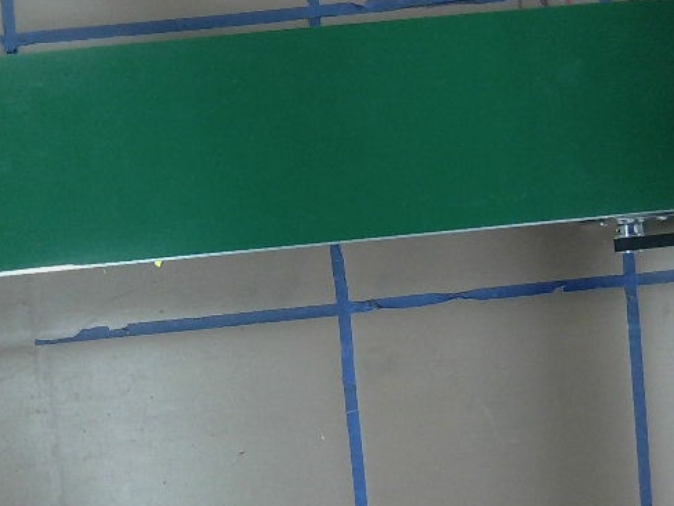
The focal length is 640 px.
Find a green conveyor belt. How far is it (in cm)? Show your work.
Location: (325, 134)
Edges: (314, 28), (334, 240)
Size in the image = √((334 − 314)² + (240 − 28)²) = 213 px
Physical size ≈ 14.8 cm
Distance = focal length × physical size / size in the image = 640 × 14.8 / 213 = 44.5 cm
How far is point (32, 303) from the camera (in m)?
0.52
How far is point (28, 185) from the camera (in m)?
0.44
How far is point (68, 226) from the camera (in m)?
0.44
